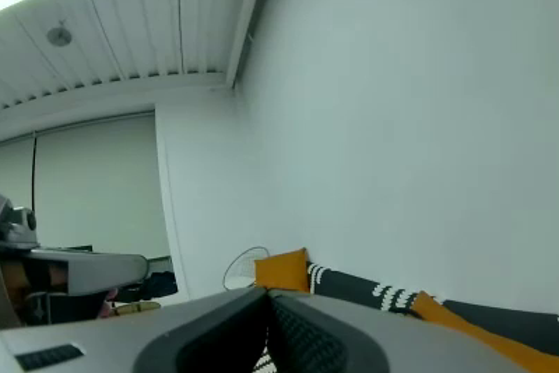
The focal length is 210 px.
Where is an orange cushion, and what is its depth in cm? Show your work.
Pixel: (282, 270)
Edges: (256, 272), (305, 270)
Size in pixels = √((305 − 256)² + (272 − 270)²) = 49 px
Real size ≈ 33.5 cm
Distance from the camera = focal length × real size / size in pixels = 210 × 33.5 / 49 = 143.6 cm
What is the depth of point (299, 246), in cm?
151.9
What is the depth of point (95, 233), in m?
1.976
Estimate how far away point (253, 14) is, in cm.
171.7
